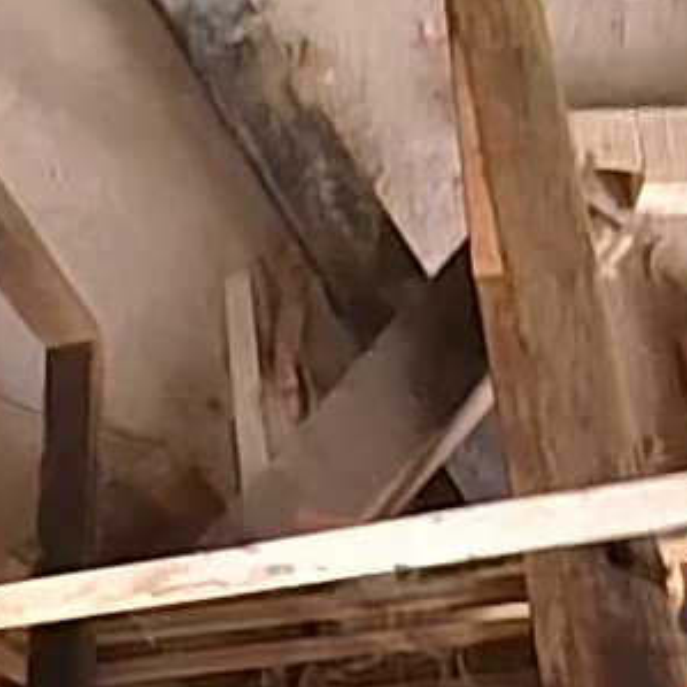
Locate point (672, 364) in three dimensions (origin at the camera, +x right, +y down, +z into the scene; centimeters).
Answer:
(20.1, 1.4, 89.3)

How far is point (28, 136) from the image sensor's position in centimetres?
95.8

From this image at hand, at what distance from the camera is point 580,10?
102.8 centimetres

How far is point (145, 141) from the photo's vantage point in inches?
37.89

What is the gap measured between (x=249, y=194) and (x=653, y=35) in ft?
1.016

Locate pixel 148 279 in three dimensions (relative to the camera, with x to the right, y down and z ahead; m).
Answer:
(-0.127, -0.041, 0.918)

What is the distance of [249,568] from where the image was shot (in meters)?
0.317

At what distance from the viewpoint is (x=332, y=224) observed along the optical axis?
2.880 ft

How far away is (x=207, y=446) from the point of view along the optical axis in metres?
0.862

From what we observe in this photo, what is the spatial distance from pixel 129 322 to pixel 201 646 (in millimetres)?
255

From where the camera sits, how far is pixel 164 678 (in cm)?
73.6

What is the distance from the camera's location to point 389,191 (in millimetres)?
935

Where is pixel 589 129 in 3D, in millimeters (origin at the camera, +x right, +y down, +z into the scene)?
(157, -136, 943)

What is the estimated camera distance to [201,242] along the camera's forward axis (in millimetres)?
932
